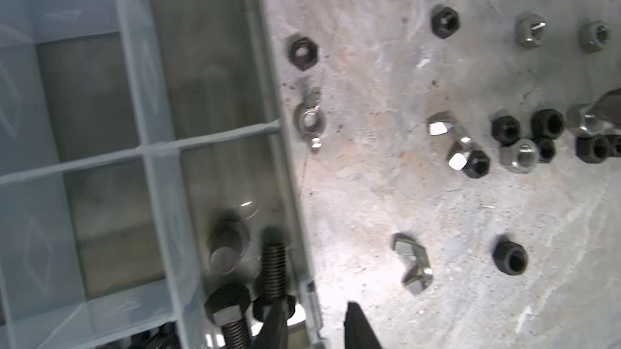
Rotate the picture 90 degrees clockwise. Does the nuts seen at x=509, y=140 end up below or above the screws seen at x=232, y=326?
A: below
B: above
A: below

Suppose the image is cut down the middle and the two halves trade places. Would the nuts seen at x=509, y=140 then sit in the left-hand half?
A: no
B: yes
B: yes

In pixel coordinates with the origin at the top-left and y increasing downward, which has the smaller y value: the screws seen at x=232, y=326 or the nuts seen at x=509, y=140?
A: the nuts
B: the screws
A: the nuts

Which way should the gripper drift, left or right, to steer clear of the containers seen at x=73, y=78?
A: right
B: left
A: right

